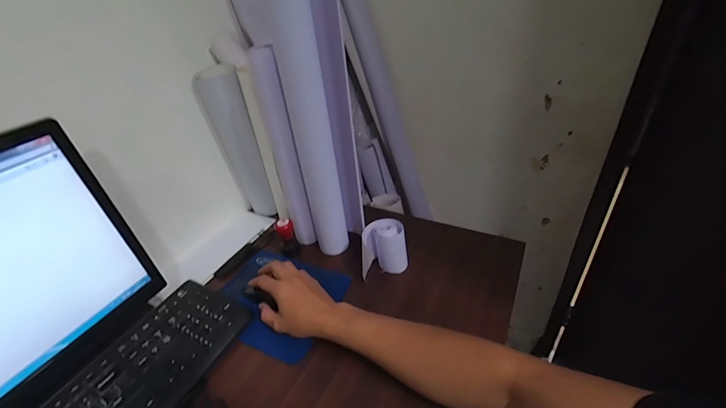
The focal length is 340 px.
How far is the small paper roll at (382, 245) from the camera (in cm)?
59.2
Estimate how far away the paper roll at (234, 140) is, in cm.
68.2
